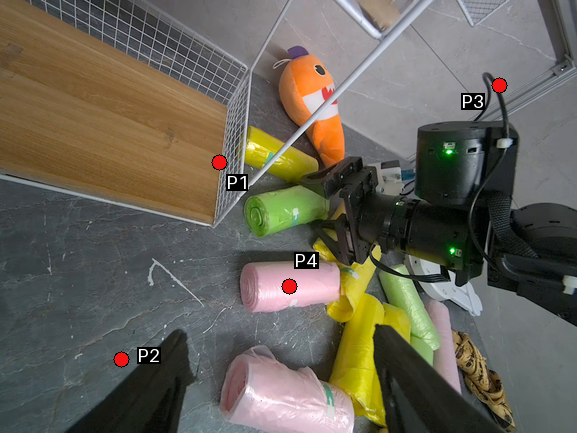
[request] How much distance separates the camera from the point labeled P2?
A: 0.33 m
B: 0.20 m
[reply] B: 0.20 m
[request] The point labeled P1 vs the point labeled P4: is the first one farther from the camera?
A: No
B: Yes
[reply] B: Yes
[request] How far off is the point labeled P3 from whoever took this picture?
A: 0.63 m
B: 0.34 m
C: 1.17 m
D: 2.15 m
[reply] A: 0.63 m
